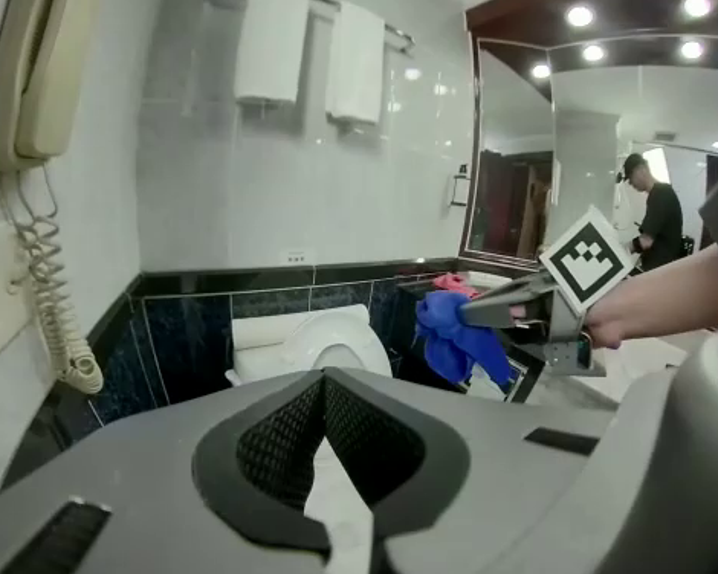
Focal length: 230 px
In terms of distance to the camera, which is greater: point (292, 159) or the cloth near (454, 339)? point (292, 159)
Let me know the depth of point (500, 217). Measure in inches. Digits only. 37.7
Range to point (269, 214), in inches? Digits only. 20.8
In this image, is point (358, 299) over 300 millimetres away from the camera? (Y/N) Y
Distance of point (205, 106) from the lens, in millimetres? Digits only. 345
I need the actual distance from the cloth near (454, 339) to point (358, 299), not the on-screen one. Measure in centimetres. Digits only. 52.8
